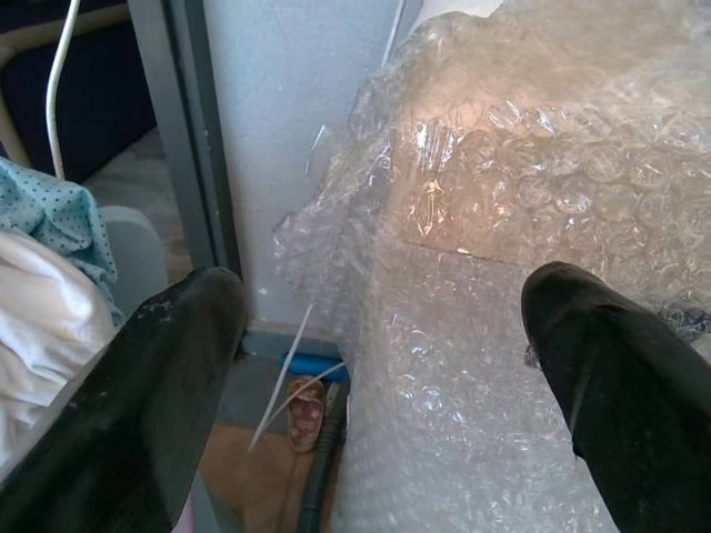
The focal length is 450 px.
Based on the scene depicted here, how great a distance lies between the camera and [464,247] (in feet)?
0.45

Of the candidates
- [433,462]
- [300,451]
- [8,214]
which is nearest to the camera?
[433,462]

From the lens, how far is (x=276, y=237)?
0.610 ft

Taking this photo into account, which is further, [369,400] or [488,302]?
[369,400]

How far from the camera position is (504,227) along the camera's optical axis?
127 millimetres

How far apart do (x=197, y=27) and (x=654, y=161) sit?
67.8cm

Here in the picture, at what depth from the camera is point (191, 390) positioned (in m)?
0.07

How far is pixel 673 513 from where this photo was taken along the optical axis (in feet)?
0.19

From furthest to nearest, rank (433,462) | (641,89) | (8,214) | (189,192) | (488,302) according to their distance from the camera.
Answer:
1. (189,192)
2. (8,214)
3. (433,462)
4. (488,302)
5. (641,89)

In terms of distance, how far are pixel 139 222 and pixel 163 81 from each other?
0.38 metres

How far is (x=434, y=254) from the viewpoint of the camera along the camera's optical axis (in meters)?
0.14

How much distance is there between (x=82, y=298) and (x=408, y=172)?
0.591ft

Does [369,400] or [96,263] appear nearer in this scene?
[369,400]

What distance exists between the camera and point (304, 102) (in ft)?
2.36

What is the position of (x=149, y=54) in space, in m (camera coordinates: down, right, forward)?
(-0.301, -0.299, 0.635)

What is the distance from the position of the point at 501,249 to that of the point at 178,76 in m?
0.67

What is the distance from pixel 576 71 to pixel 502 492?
145mm

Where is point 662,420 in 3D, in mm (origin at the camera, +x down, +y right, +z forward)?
(20, 40, 59)

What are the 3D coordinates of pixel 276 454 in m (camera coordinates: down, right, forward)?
(0.380, -0.170, 0.910)

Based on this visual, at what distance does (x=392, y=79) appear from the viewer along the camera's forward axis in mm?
146

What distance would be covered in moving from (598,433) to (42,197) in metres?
0.33

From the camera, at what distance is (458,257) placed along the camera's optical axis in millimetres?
138

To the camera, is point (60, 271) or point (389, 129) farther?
point (60, 271)
